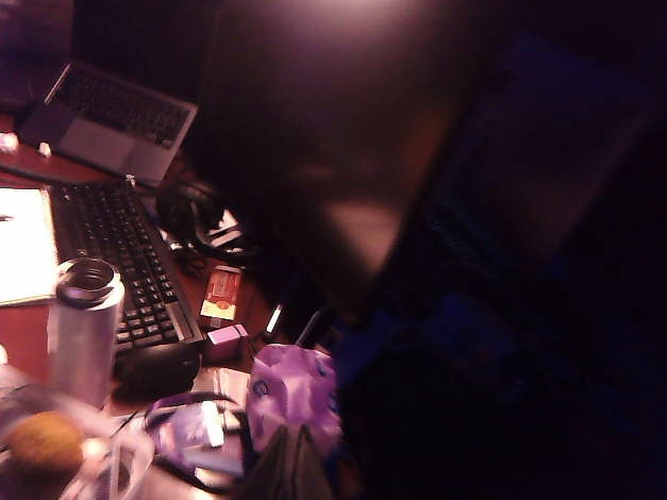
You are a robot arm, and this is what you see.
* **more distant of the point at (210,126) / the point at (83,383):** The point at (210,126)
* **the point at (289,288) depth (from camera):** 87.9 cm
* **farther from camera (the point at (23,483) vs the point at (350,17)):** The point at (350,17)
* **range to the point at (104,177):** 104.2 cm
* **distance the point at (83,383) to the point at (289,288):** 39.1 cm
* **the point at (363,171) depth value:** 58.5 cm
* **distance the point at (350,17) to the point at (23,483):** 59.2 cm
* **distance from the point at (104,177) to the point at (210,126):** 24.9 cm
